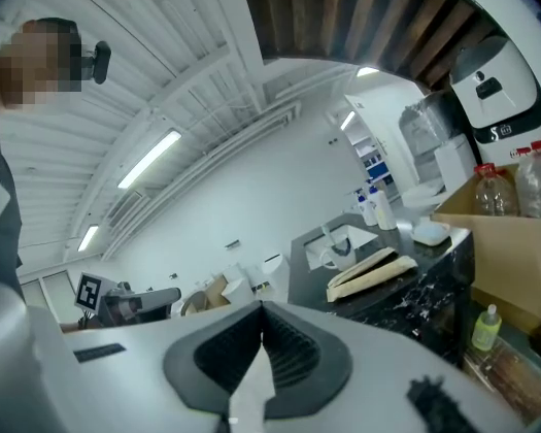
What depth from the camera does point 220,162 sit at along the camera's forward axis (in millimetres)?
2793

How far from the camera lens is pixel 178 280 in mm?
3127

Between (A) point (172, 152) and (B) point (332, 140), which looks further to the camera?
(B) point (332, 140)

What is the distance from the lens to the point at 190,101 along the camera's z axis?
1.624m

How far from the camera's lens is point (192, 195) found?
9.896ft

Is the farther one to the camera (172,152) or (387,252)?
(172,152)

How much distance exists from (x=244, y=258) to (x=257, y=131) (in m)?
2.361

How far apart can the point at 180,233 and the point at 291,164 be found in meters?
2.696

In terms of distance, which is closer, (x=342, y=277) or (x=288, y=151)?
(x=342, y=277)

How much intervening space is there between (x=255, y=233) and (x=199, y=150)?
6.230ft

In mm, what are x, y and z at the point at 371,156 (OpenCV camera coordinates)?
(2138, -1286, 2889)

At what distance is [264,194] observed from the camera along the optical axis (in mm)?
2869

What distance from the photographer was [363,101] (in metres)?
2.360

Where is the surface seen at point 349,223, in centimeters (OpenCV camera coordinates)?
(48.1, 3.8, 88.9)

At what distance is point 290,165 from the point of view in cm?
281.0

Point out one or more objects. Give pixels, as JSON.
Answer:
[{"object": "cup", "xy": [323, 257]}, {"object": "toothbrush", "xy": [327, 233]}]

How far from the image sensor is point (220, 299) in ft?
7.474

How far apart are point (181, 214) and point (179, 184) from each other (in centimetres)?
72.9
